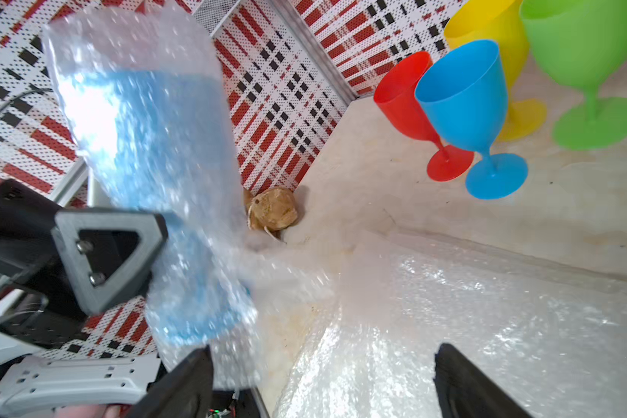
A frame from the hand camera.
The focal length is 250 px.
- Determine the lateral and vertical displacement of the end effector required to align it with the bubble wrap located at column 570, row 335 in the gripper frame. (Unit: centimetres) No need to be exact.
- The in-plane displacement from the gripper axis to the bubble wrap located at column 570, row 335 amounts to 22 centimetres to the right and 10 centimetres down.
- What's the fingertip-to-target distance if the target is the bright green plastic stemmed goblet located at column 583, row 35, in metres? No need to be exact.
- roughly 0.32 metres
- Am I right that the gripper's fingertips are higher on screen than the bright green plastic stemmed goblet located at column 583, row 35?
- No.
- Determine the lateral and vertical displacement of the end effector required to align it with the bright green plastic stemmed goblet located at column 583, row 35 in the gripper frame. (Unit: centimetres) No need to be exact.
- The gripper should go 22 centimetres to the right and 13 centimetres up.
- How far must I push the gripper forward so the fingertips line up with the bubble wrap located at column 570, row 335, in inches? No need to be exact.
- 4 inches along the approach axis.
